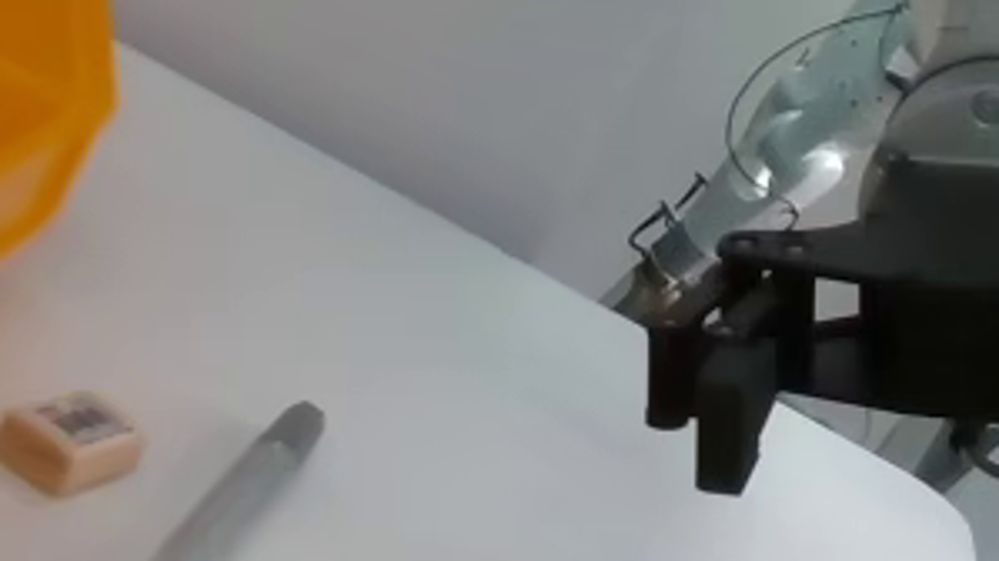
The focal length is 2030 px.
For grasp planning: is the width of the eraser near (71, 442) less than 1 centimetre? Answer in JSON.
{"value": false}

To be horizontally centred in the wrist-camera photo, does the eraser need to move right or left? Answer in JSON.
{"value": "right"}

